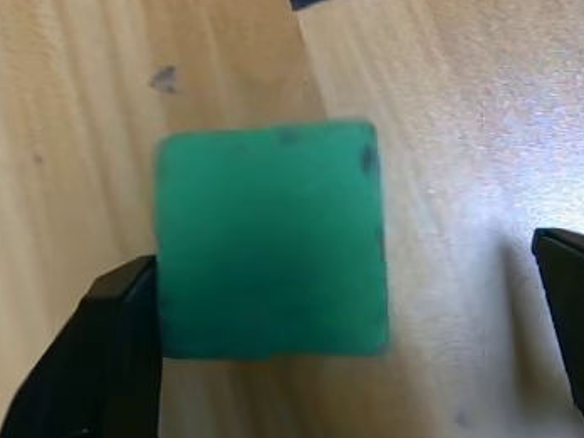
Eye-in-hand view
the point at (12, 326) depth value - 0.16 m
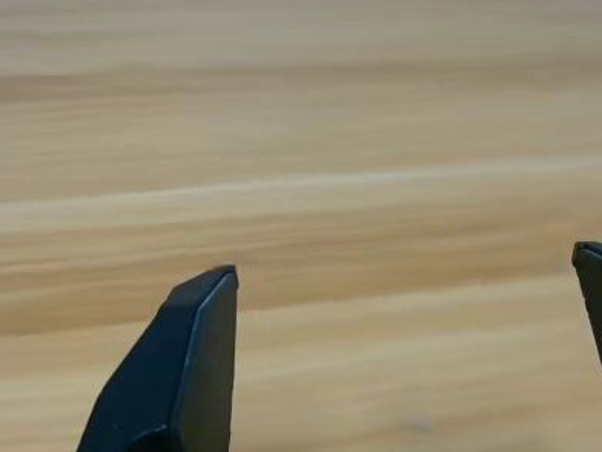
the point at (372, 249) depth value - 0.28 m
